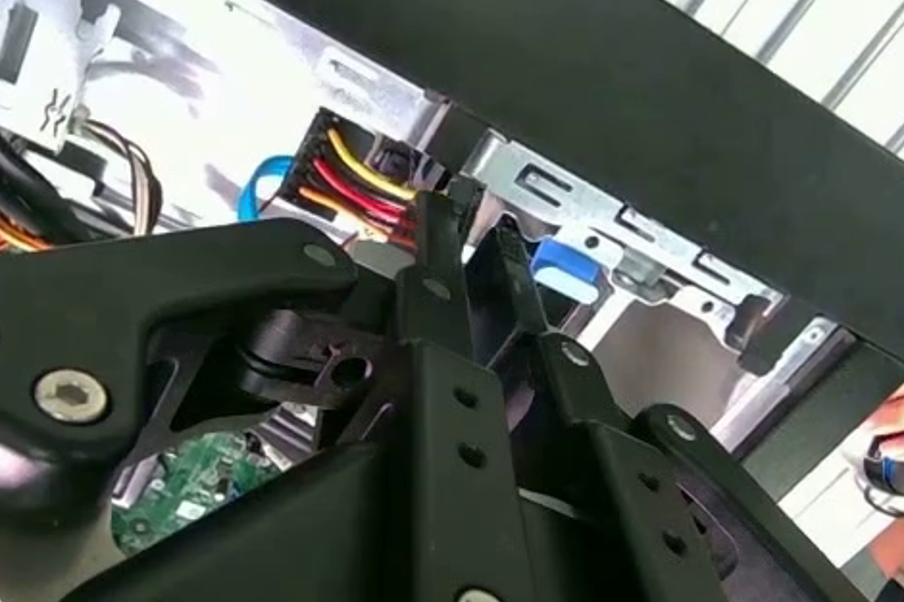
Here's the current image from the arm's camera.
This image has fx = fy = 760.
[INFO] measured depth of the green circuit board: 40cm
